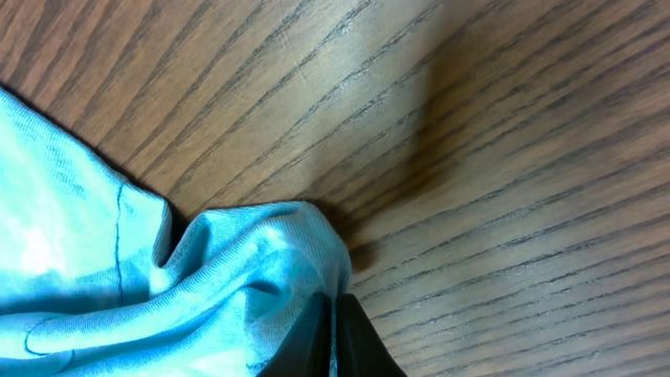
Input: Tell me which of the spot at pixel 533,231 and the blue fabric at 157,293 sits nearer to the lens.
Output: the spot at pixel 533,231
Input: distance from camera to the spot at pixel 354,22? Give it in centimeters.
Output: 9.0 centimeters
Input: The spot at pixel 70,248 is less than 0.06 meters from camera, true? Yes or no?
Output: no
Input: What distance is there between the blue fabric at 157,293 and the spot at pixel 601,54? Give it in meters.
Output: 0.156 meters
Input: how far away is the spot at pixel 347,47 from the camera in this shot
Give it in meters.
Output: 0.093 meters
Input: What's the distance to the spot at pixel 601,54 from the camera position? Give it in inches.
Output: 3.2 inches
